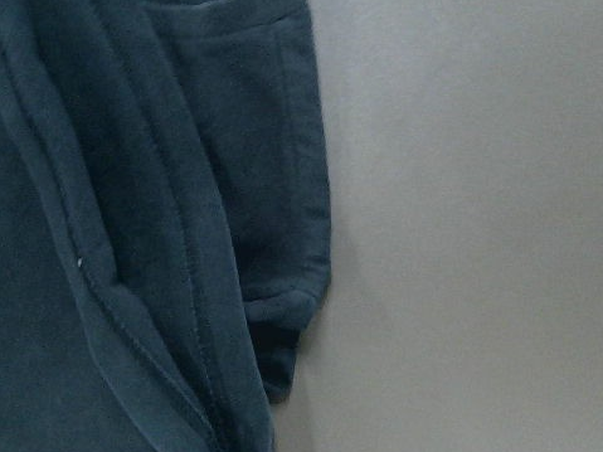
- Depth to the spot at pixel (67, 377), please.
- about 0.25 m
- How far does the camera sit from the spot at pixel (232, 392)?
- about 0.23 m
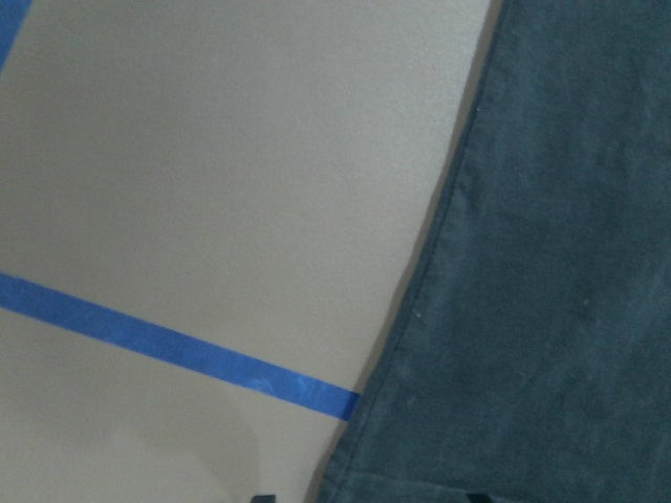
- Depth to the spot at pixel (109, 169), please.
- about 0.15 m
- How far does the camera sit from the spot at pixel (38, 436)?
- about 0.15 m
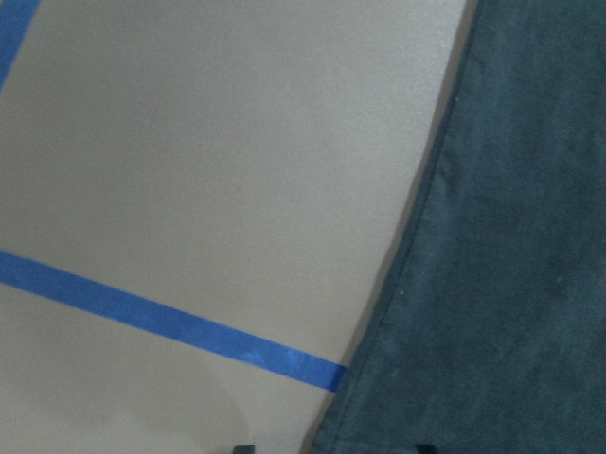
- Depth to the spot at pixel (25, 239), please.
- about 0.14 m
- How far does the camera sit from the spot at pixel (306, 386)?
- about 0.16 m
